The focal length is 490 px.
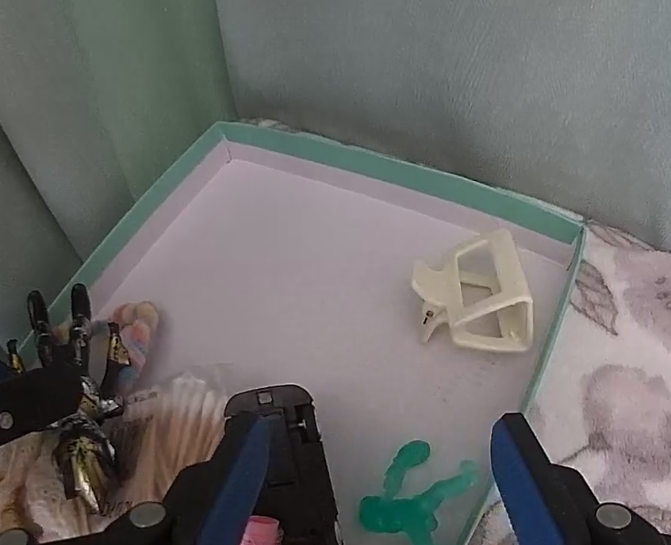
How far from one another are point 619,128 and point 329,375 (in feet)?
0.569

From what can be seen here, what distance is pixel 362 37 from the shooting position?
0.219 m

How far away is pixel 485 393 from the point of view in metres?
0.197

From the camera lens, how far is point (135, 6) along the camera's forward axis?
0.218 metres

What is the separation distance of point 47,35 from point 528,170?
24.8 centimetres

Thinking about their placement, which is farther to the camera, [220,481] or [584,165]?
[584,165]

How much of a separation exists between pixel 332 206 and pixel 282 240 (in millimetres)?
35

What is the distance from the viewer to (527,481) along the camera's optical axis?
83 mm

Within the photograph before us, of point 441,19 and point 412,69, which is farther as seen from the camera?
point 412,69

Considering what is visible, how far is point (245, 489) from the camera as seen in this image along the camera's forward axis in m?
0.092

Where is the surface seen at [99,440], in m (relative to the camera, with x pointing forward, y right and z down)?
(0.168, -0.094, 0.065)

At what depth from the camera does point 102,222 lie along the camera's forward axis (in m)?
0.272

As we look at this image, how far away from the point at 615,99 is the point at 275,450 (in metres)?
0.198

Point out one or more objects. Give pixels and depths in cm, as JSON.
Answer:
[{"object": "black toy car", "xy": [299, 468], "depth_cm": 16.5}, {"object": "shallow teal-rimmed box", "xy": [398, 166], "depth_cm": 25.1}]

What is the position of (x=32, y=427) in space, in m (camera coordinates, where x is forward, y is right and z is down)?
(0.138, -0.106, 0.051)

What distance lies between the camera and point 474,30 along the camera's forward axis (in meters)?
0.186

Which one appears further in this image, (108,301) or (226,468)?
(108,301)

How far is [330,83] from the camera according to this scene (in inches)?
10.06
